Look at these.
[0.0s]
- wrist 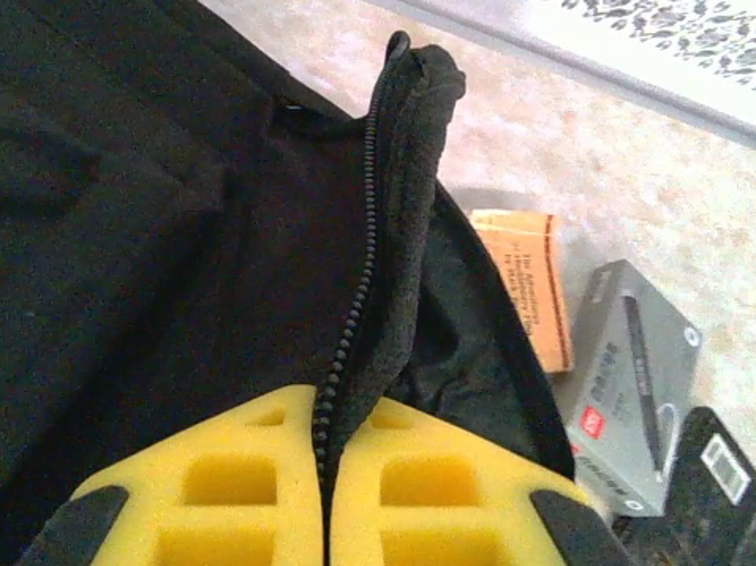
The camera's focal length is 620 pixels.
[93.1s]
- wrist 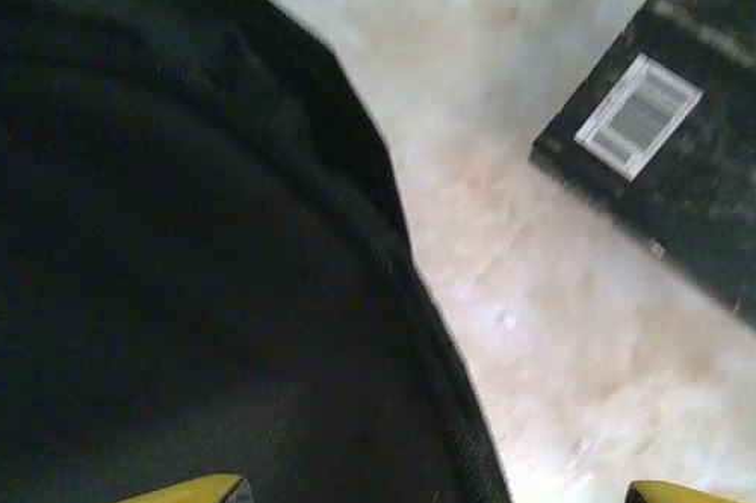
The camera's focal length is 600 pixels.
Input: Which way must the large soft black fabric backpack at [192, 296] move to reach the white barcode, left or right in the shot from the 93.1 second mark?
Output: Right.
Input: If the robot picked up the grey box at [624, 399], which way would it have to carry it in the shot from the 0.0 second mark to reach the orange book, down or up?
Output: Up.
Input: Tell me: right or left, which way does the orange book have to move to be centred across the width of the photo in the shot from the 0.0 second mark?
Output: Left.
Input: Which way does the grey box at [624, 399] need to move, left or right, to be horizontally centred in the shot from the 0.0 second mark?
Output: Left.
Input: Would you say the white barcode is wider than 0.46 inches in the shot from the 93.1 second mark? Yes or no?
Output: Yes.
